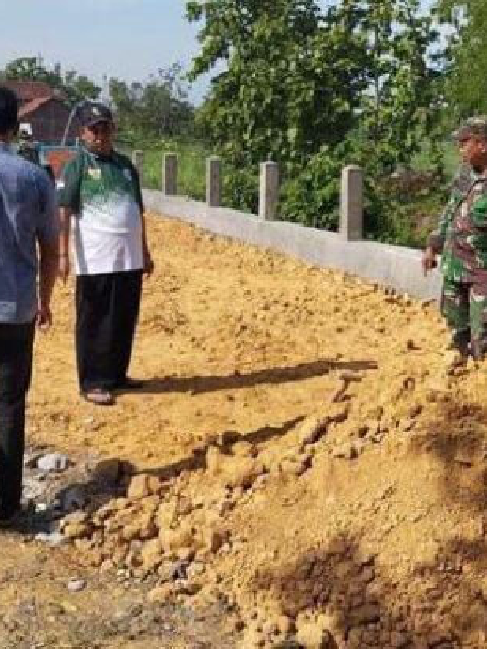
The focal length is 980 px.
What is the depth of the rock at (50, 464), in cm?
460.2
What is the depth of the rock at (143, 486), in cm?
419.5
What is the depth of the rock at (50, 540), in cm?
391.0
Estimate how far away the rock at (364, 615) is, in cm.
321.5
